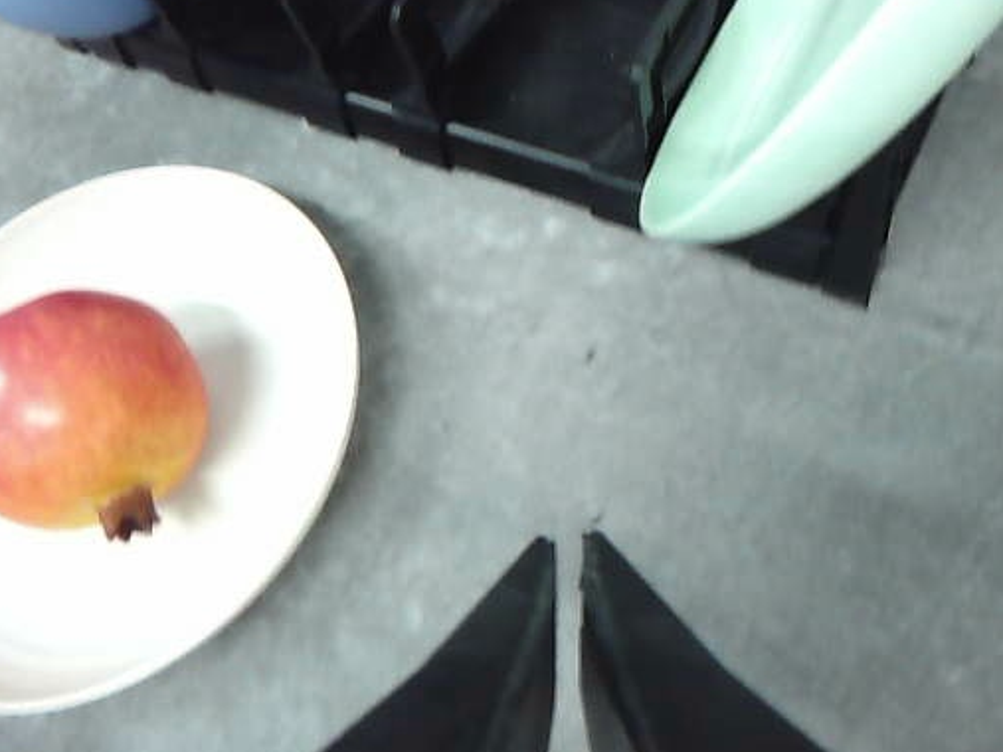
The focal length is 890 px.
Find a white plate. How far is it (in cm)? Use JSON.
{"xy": [275, 276], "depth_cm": 34.5}
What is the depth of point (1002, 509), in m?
0.262
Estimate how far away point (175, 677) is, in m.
0.295
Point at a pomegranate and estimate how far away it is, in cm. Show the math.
Location: (68, 406)
Edges: (53, 528), (90, 292)
Span in the image = √((90 - 53)² + (528 - 292)²) = 239 px
True span ≈ 7.5 cm
Distance from the camera = focal length · true span / span in the image = 890 · 7.5 / 239 = 27.9 cm
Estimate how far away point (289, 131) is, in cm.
38.8
